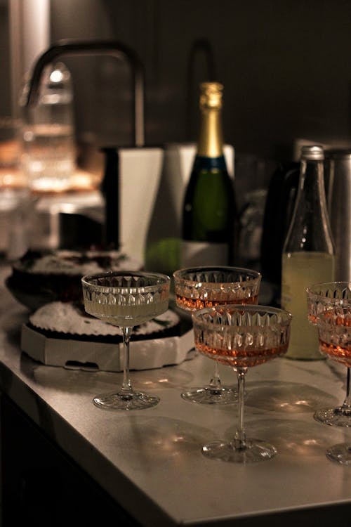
the drinking glass seen at (241, 354) longest dimension: 17 cm
the dark cake seen at (95, 327) max extent: 19 cm
estimated width of the stainless steel tap seen at (96, 50): 20 cm
the stainless steel tap seen at (96, 50) camera distance: 261 cm
the dark cake seen at (95, 327) camera range: 184 cm
